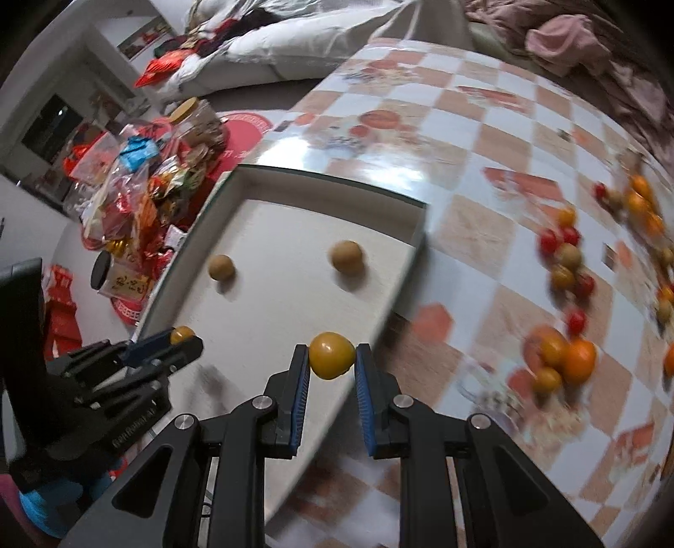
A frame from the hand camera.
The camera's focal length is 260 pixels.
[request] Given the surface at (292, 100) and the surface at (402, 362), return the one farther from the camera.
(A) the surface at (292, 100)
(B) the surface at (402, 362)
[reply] A
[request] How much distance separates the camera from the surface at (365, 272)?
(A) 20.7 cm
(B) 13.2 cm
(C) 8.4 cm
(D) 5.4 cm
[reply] A
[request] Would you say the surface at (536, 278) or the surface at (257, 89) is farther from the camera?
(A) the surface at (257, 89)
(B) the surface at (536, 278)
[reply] A
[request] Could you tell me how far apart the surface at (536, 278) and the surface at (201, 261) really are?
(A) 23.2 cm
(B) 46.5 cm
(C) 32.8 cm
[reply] C
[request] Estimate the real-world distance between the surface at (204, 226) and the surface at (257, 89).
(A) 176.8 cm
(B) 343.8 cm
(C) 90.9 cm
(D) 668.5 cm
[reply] A
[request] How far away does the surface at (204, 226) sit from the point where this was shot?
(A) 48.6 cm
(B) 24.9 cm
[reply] B
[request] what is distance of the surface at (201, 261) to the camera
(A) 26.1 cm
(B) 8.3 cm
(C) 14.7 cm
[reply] A
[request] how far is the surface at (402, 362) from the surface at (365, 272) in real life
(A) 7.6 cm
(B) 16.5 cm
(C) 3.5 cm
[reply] A
